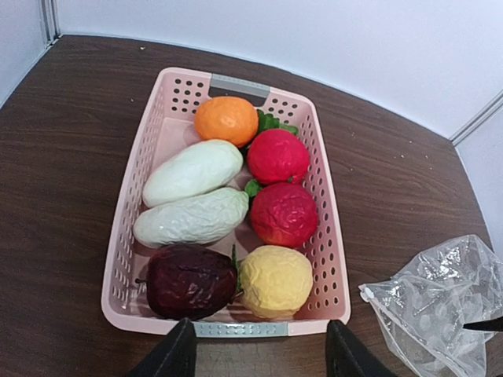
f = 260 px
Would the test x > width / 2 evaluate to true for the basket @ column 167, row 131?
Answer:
no
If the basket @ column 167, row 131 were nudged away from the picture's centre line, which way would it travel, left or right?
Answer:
left
